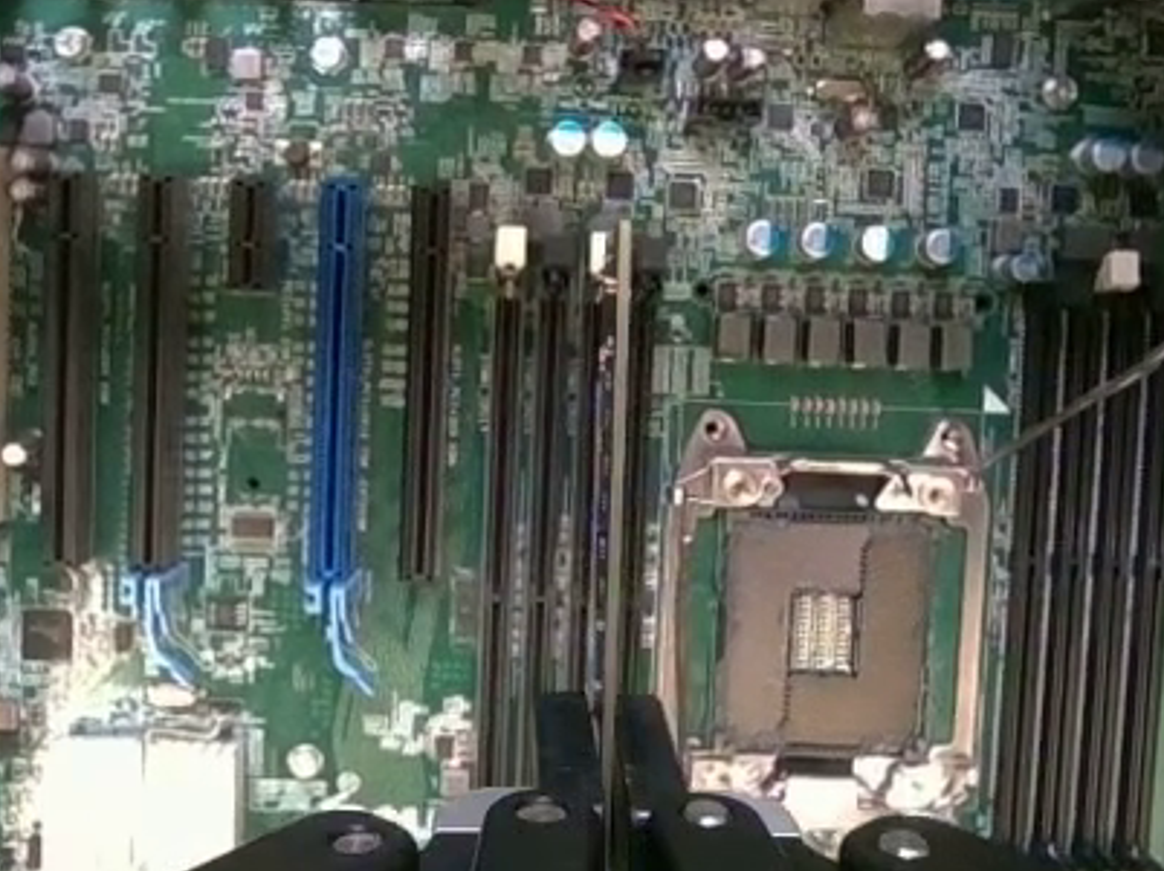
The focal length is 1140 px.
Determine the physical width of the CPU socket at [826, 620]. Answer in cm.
4.8 centimetres.
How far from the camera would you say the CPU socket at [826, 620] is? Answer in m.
0.269 metres.
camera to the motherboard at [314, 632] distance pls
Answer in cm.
26.8 centimetres.
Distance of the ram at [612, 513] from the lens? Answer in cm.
26.2 centimetres.
